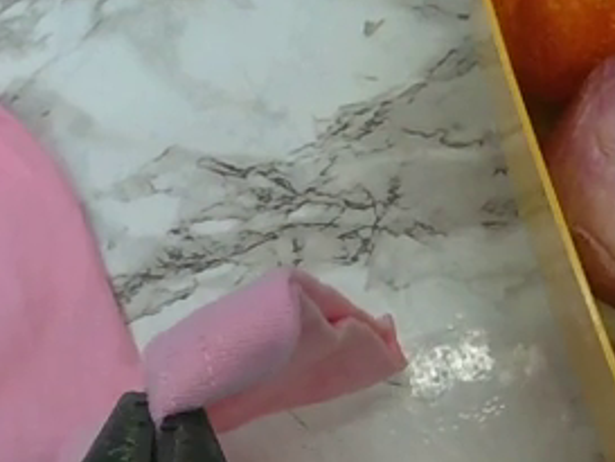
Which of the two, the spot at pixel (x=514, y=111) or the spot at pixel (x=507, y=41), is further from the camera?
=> The spot at pixel (x=507, y=41).
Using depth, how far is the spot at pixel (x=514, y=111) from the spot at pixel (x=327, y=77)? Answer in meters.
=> Roughly 0.136 m.
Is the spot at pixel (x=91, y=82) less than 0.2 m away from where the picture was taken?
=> No.
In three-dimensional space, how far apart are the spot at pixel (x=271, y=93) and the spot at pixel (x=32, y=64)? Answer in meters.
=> Roughly 0.106 m.
